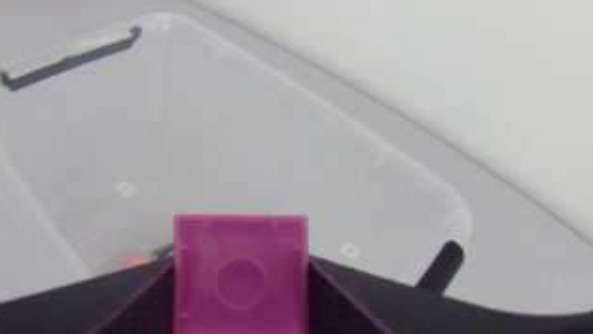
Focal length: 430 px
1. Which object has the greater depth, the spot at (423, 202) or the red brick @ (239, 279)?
The spot at (423, 202).
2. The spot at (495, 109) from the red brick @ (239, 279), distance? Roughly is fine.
About 54 cm.
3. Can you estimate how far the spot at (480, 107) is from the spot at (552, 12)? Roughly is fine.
About 17 cm.
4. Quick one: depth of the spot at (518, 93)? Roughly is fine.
About 51 cm.
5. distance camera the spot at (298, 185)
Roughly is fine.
About 30 cm.
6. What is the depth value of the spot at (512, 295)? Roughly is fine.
About 42 cm.
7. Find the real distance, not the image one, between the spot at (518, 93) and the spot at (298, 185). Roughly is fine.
About 37 cm.
